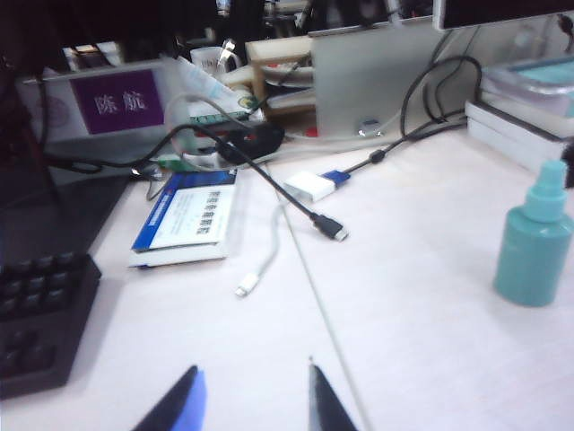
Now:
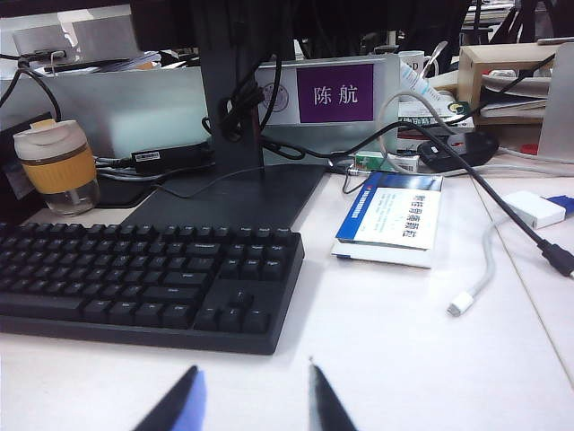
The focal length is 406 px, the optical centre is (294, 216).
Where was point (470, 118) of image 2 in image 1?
[259, 111]
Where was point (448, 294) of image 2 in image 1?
[239, 277]
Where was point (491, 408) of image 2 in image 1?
[266, 368]
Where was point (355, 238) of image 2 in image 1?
[151, 246]
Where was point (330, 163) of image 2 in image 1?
[134, 171]
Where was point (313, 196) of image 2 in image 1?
[116, 209]
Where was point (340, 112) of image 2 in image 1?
[130, 119]
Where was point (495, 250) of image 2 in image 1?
[280, 228]
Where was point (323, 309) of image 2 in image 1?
[121, 324]
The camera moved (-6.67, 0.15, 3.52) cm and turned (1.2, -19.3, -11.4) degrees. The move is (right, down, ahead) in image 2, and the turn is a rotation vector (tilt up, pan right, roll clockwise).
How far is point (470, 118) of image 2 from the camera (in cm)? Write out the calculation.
Same point in image 1: (259, 111)
Lens distortion: small
Corrected for the turn = (259, 111) rotated by (-1.2, 19.3, 11.4) degrees = (419, 125)
Shift in x = 419 - 470 = -51 px
Pixels from centre = 419 - 294 = 125 px
Depth = (focal length · move right - pixels from centre · move ahead) / shift = (406 · (-6.67) - 125 · 3.52) / (-51) = (-2708.02 - 440) / (-51) = -3148.02 / (-51) = 61.7 cm
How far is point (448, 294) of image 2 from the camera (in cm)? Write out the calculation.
Same point in image 1: (239, 277)
Lens distortion: small
Corrected for the turn = (239, 277) rotated by (-1.2, 19.3, 11.4) degrees = (364, 288)
Shift in x = 364 - 448 = -84 px
Pixels from centre = 364 - 294 = 70 px
Depth = (focal length · move right - pixels from centre · move ahead) / shift = (406 · (-6.67) - 70 · 3.52) / (-84) = (-2708.02 - 246.4) / (-84) = -2954.42 / (-84) = 35.2 cm
